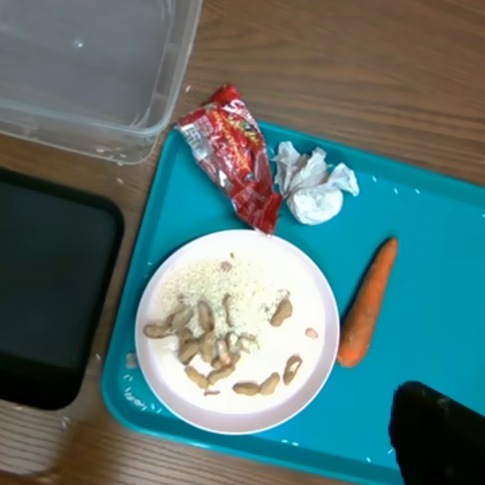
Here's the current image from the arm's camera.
**Which side of the carrot, left or right as the camera sees it, would you poke so that it slides closer to the red wrapper?**
Right.

**In a left-right mirrored copy of the photo, which side of the carrot is the red wrapper on, right or left?**
Right.

